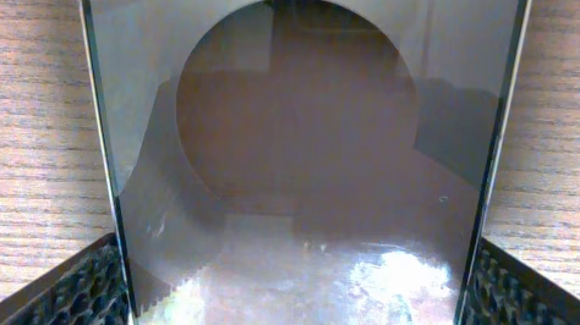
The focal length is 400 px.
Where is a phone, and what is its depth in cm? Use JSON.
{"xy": [304, 21], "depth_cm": 7.4}
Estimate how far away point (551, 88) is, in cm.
8.1
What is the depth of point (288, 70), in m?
0.077
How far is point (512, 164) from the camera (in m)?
0.087
